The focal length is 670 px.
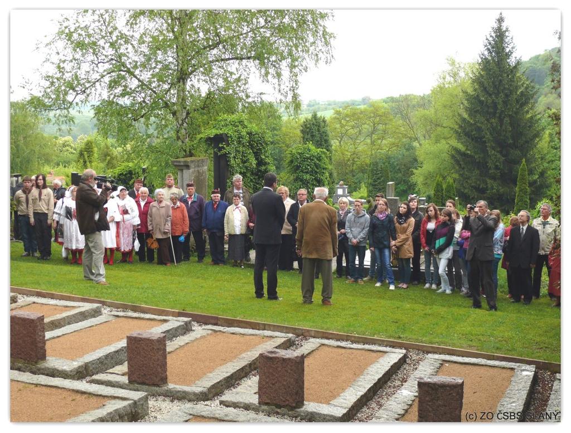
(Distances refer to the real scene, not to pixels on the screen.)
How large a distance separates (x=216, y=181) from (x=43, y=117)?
4548 mm

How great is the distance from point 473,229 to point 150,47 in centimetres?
659

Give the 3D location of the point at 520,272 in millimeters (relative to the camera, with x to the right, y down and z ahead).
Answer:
(3980, 944, 11398)

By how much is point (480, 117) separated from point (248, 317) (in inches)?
269

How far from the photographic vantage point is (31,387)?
639cm

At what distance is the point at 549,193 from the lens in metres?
9.85

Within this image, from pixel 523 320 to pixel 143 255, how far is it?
7937 mm

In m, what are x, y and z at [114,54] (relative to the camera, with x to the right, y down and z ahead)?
(-3.14, -2.96, 12.31)

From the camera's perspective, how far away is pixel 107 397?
6035 mm

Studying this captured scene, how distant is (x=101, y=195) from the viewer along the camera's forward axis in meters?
10.3

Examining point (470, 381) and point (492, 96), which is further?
point (492, 96)

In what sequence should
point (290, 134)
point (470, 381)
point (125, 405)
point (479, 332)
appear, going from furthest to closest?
point (290, 134)
point (479, 332)
point (470, 381)
point (125, 405)

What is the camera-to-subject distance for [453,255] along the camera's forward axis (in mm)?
11805

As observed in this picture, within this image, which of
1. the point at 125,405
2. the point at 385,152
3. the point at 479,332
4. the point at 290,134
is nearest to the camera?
the point at 125,405

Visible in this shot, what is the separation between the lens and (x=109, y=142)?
15.4m

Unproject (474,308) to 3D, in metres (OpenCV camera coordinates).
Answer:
(2.91, 1.41, 10.33)

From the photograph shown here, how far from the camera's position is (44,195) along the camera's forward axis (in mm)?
13812

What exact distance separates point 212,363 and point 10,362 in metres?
2.09

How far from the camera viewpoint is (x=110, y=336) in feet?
26.6

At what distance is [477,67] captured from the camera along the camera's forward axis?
50.9ft

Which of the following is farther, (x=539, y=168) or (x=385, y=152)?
(x=385, y=152)

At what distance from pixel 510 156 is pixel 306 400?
7112 mm

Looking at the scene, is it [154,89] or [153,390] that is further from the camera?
[154,89]
